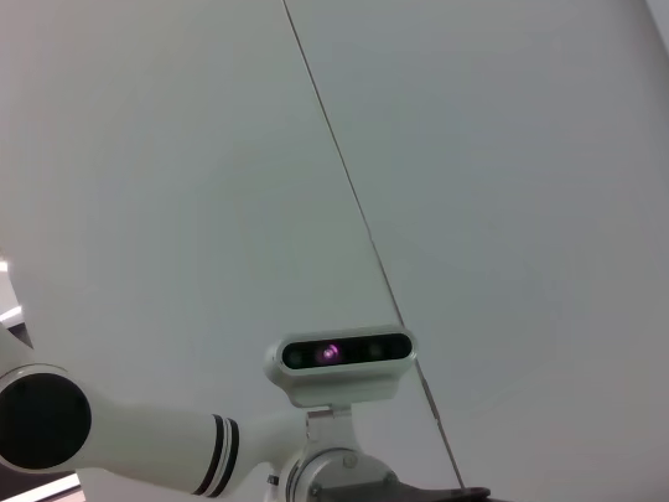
<question>The surface at (126, 91) is how far from the camera?
(A) 87 centimeters (B) 43 centimeters (C) 22 centimeters (D) 11 centimeters</question>
<answer>(A) 87 centimeters</answer>
<question>how far apart the surface at (212, 31) and the surface at (126, 91)
(A) 12 centimeters (B) 7 centimeters</question>
<answer>(A) 12 centimeters</answer>
<question>Straight-line distance, the surface at (136, 248) to the surface at (648, 108)?
(A) 124 centimeters (B) 59 centimeters</question>
<answer>(B) 59 centimeters</answer>
<question>how far apart the surface at (528, 422) and the surface at (354, 63)
(A) 63 centimeters (B) 45 centimeters</question>
<answer>(B) 45 centimeters</answer>
